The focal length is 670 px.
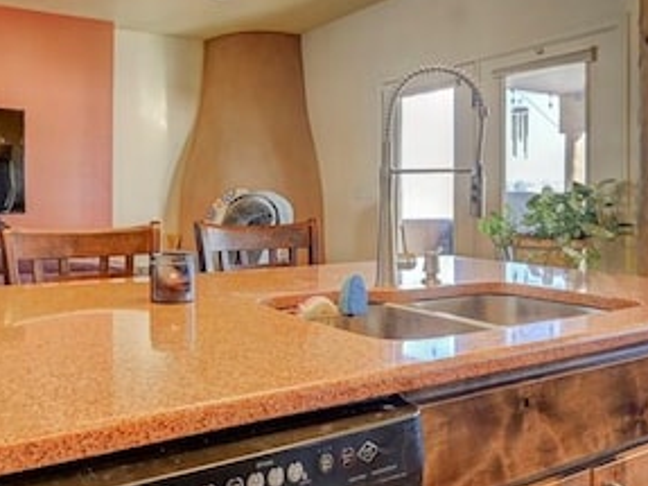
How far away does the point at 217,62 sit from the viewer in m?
6.30

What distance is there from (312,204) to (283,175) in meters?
0.38

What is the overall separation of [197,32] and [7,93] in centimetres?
190

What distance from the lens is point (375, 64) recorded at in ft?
17.9

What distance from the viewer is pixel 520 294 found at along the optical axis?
176cm

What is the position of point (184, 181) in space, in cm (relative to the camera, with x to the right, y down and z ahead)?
(-137, -59, 632)

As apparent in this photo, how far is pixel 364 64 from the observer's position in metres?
5.59

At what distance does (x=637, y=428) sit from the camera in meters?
1.28

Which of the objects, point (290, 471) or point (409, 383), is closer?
point (290, 471)

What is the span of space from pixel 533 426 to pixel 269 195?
4.89m

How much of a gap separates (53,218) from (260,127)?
6.68ft

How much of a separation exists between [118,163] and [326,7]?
233 cm

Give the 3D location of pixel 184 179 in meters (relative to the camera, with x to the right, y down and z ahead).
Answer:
(-1.37, -0.62, 6.32)

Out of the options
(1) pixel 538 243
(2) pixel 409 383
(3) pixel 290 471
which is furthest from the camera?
(1) pixel 538 243

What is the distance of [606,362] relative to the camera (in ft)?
4.02

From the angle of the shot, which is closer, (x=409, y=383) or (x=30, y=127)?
(x=409, y=383)

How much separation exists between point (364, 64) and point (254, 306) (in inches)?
180

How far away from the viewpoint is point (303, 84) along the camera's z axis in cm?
633

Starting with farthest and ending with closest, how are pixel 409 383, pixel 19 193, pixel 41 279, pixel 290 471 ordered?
pixel 19 193 > pixel 41 279 > pixel 409 383 > pixel 290 471

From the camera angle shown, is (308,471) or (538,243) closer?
(308,471)

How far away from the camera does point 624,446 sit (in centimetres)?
126

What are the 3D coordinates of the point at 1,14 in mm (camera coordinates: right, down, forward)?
(-2619, -1849, 5056)

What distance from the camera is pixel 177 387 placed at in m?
0.78
